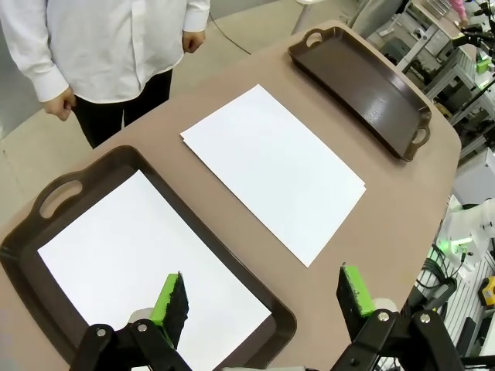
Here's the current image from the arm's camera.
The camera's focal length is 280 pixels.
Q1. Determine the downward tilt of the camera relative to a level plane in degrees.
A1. 62°

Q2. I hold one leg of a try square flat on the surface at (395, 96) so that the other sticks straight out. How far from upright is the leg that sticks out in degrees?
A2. 3°

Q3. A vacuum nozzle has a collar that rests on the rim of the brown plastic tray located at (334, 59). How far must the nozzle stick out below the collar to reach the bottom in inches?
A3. 0.9 inches

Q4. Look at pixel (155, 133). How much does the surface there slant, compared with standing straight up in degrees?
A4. 90°

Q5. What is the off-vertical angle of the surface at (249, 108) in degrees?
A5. 89°

